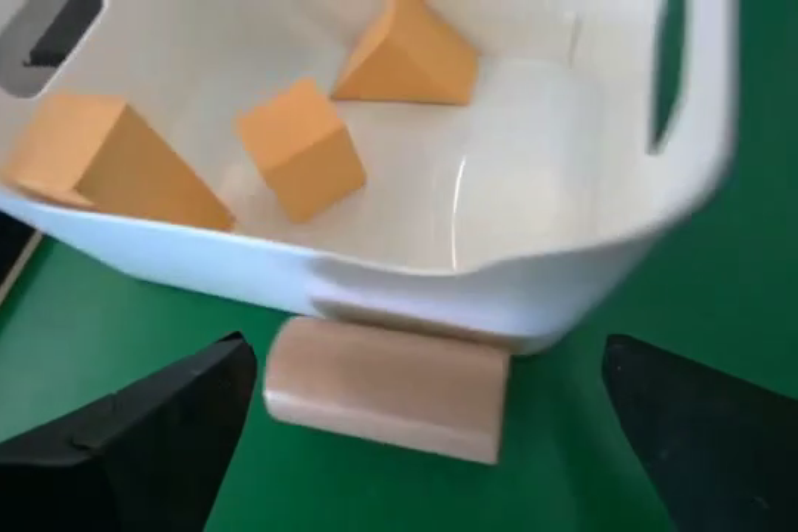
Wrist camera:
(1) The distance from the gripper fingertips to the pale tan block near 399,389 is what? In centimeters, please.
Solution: 1.1 centimetres.
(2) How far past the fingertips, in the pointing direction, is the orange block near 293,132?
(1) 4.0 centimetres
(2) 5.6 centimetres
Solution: (2) 5.6 centimetres
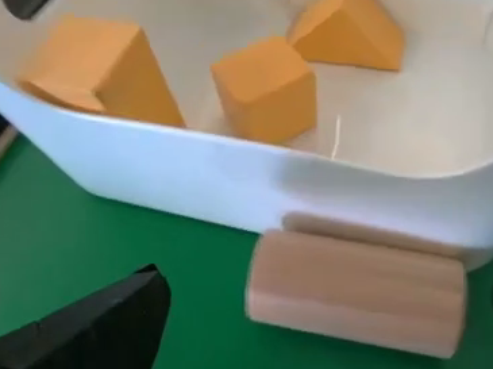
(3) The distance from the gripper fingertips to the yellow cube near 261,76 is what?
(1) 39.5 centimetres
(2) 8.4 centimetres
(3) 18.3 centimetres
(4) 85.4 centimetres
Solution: (2) 8.4 centimetres
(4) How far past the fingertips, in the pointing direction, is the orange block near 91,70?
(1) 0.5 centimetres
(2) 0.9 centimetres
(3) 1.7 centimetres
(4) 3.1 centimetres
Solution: (4) 3.1 centimetres
